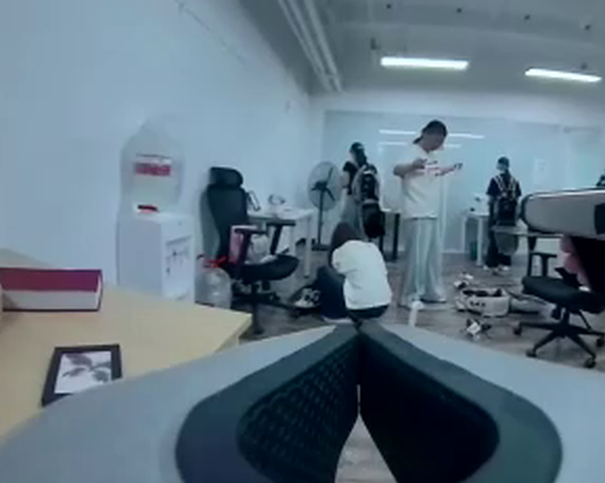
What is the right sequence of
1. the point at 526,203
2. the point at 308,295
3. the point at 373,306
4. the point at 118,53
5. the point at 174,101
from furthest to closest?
1. the point at 308,295
2. the point at 373,306
3. the point at 174,101
4. the point at 118,53
5. the point at 526,203

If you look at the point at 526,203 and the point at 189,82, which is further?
the point at 189,82

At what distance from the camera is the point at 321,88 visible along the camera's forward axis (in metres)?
4.943

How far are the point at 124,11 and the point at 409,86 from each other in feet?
14.702

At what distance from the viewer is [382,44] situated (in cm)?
434.3

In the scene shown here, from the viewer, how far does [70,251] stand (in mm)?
1327

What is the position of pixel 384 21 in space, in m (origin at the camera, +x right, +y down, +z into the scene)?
(1.163, -3.249, 3.860)

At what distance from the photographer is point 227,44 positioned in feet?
7.594

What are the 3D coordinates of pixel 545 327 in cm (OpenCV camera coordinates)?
(178.6, 73.8, 201.9)

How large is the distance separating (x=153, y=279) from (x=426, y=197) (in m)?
2.105

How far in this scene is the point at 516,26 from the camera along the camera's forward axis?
3.375 meters

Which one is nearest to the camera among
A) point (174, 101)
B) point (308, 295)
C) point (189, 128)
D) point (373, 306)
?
point (174, 101)

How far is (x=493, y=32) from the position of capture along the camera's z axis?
349.2 cm

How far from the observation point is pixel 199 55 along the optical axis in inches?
78.73

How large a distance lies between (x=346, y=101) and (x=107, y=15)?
427.1 centimetres

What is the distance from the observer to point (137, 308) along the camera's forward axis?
748 mm

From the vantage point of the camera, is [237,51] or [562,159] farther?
[562,159]

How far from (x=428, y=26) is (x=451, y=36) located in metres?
0.609

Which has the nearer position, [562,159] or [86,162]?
[86,162]

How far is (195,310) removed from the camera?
78.6cm

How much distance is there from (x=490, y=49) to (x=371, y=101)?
2.285m

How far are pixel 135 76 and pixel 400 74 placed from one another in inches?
173.55

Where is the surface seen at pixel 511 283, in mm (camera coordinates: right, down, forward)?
(2450, 596, 3348)
